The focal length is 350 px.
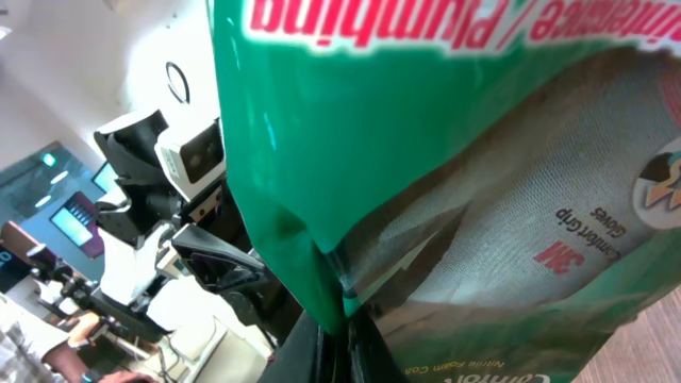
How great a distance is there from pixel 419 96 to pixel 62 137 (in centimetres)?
337.2

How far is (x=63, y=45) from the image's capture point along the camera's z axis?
2.149m

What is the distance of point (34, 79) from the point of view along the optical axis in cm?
237.0

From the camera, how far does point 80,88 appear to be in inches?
91.38

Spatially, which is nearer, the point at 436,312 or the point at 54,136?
the point at 436,312

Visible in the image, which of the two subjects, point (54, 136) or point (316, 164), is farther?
point (54, 136)

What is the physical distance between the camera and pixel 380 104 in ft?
0.206

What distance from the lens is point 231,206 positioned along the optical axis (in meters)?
0.319

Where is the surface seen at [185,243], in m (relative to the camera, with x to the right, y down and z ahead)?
(-0.112, 0.039, 0.254)

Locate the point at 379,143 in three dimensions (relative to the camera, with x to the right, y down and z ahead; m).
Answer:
(0.008, -0.009, 0.067)

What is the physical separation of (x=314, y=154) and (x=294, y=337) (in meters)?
0.038

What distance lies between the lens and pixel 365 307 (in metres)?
0.091

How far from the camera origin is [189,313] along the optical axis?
48.7 cm

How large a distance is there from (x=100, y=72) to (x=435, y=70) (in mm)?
2720

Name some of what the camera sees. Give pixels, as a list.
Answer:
- packet [479, 160]

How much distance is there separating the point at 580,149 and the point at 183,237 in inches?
9.87

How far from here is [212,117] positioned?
280 millimetres
